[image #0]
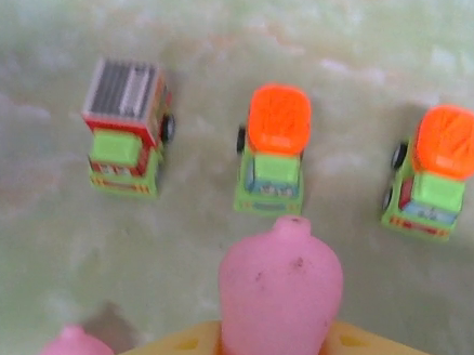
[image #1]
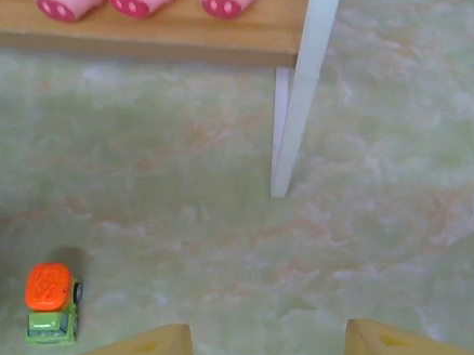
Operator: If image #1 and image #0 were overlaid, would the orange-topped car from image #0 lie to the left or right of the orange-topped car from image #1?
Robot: right
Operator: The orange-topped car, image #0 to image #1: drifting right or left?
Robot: left
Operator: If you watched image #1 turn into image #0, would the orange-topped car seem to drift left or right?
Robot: right
